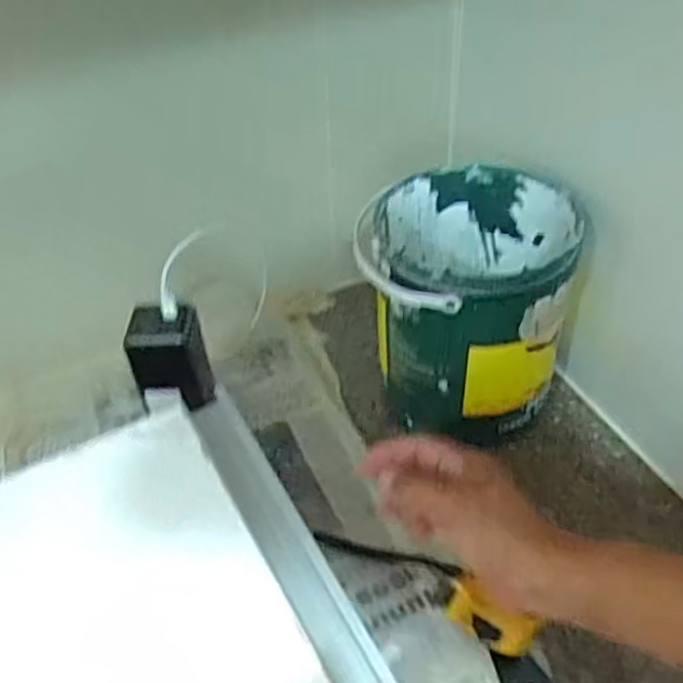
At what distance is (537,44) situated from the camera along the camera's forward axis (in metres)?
0.492

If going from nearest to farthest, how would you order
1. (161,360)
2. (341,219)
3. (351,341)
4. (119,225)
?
(161,360), (351,341), (341,219), (119,225)

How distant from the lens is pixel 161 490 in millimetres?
513

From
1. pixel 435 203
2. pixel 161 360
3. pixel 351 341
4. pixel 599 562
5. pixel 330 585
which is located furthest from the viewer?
pixel 351 341

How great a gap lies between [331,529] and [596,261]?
305 mm

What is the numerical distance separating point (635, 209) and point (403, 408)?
276 mm

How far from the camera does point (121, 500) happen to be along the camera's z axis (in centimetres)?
50.9

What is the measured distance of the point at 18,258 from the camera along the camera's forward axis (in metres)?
1.049

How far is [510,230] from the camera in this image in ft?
2.255

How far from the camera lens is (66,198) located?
105.6cm

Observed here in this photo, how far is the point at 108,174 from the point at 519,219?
59.8 cm

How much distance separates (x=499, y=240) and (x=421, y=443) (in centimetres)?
27.7

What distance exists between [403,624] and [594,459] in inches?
9.84

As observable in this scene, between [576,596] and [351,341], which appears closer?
[576,596]

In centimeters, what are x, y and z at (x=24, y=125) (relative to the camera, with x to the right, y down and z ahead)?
(-43.5, -29.7, 99.8)

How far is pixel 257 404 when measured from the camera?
69.0 centimetres

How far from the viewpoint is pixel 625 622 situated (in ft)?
1.350

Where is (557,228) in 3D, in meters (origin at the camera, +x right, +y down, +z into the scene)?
(0.191, -0.100, 0.642)

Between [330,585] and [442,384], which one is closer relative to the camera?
[330,585]

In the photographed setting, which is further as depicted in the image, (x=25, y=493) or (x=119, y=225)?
(x=119, y=225)

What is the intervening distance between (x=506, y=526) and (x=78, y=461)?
1.008 feet

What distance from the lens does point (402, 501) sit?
1.561ft

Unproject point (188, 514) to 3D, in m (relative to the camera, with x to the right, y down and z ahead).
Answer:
(-0.106, 0.120, 0.504)
